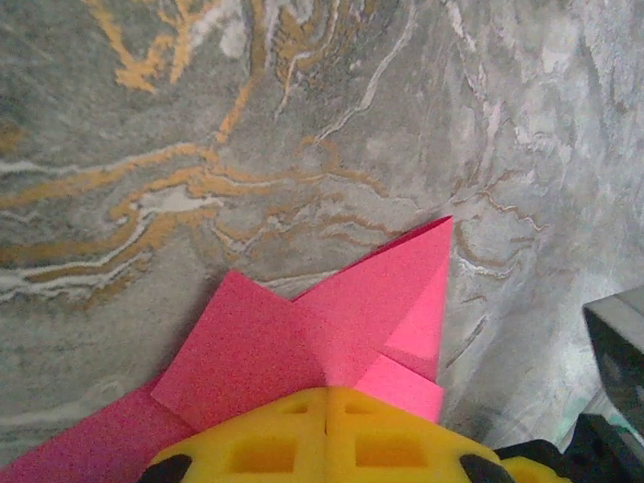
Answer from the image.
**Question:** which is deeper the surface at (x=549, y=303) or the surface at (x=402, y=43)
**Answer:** The surface at (x=549, y=303).

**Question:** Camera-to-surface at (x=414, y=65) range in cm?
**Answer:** Roughly 8.1 cm.

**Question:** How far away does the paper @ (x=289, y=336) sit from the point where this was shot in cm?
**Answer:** Roughly 7.9 cm.

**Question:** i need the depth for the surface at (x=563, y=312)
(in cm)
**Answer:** Roughly 22.2 cm.

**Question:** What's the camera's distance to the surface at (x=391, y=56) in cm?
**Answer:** Roughly 7.6 cm.

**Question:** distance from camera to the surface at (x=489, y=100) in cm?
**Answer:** Roughly 10.4 cm.

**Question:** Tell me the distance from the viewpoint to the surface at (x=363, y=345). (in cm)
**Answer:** Roughly 9.5 cm.

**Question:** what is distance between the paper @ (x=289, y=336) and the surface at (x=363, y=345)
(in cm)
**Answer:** Roughly 2.3 cm.

